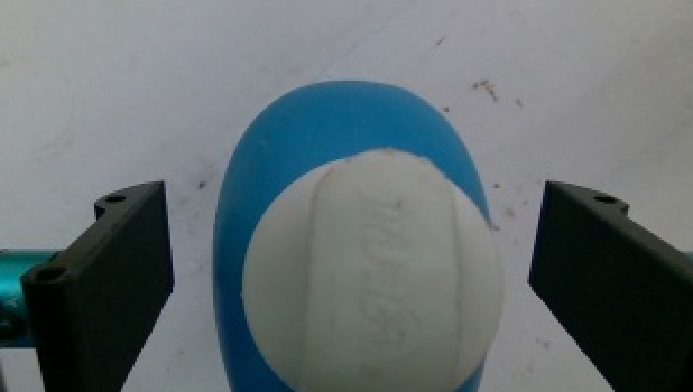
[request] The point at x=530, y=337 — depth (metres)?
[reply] 0.253 metres
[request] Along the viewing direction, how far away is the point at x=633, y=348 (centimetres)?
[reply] 8.2 centimetres
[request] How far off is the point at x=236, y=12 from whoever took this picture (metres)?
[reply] 0.251 metres
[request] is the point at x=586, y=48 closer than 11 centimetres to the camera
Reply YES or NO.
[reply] NO
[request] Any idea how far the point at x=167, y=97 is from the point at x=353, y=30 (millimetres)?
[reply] 103 millimetres
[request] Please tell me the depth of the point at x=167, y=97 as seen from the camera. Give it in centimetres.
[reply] 24.6 centimetres
